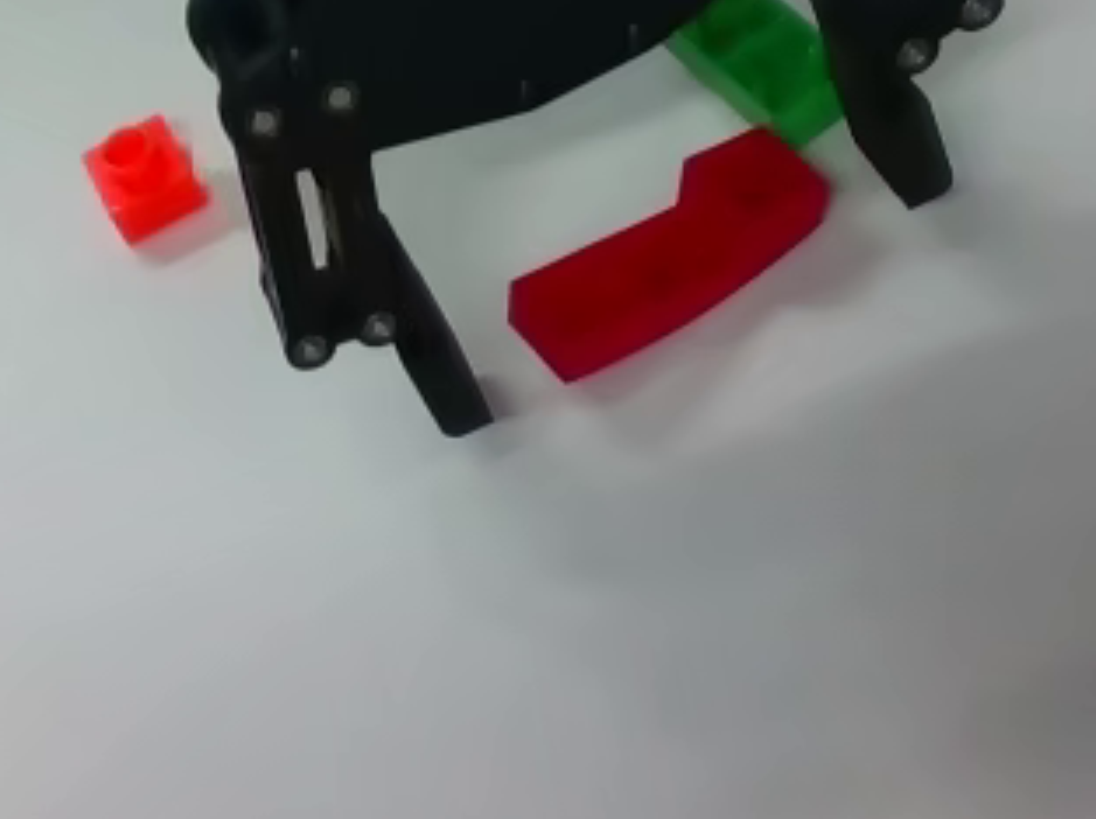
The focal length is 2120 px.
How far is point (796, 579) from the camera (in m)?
0.286
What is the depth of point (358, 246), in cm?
26.9
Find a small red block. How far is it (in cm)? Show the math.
Location: (145, 173)
Edge pixels: (122, 130), (169, 224)
Size in the image = √((169 - 122)² + (224 - 130)²) = 105 px
True size ≈ 1.8 cm
Distance = focal length · true size / size in the image = 2120 · 1.8 / 105 = 36.3 cm
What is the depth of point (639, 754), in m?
0.278
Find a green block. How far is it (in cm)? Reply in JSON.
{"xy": [751, 47], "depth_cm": 32.7}
